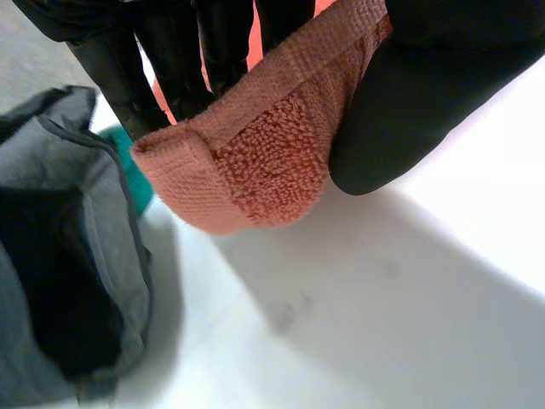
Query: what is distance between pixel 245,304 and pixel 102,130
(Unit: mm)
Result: 318 millimetres or so.
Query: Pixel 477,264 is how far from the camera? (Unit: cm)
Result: Maybe 15.1 centimetres.
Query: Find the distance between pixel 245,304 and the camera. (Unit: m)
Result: Pixel 245,304 sits about 0.196 metres away.
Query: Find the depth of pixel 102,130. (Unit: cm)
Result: The camera is 40.2 centimetres from pixel 102,130.
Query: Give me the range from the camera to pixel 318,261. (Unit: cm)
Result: 18.5 centimetres from the camera.
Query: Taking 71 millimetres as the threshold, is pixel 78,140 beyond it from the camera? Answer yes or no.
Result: yes
